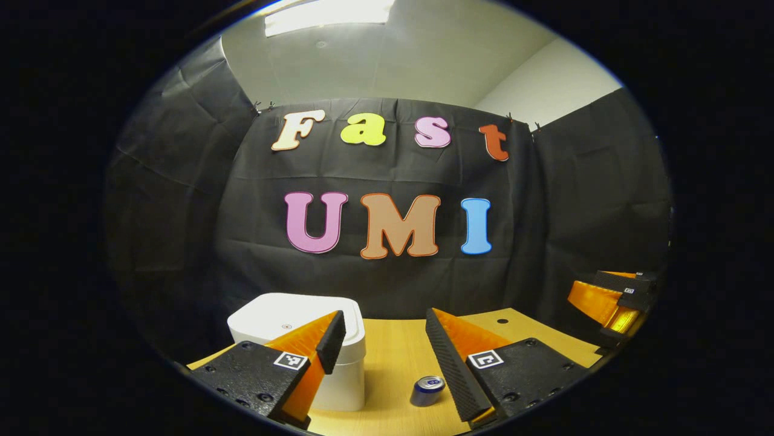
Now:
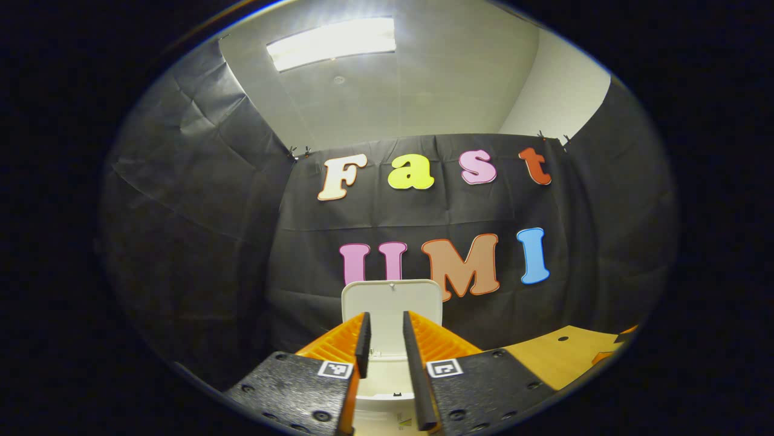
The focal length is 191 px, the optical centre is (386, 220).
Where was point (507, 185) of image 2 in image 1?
[459, 154]
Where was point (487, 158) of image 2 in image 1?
[444, 126]
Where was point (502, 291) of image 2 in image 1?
[441, 257]
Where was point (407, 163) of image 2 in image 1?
[363, 121]
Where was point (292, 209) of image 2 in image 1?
[246, 160]
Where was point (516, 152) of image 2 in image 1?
[476, 125]
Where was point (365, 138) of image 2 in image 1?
[329, 97]
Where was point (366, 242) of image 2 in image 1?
[310, 191]
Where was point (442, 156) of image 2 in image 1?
[399, 118]
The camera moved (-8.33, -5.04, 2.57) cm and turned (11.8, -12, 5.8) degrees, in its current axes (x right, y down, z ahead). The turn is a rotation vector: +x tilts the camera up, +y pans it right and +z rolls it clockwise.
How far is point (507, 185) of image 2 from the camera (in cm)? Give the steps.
In image 1: (459, 154)
Lens distortion: too large to triangulate
Depth by eye ≈ 76.7 cm
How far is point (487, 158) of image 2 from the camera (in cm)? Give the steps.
In image 1: (444, 126)
Lens distortion: too large to triangulate
Depth by eye ≈ 83.2 cm
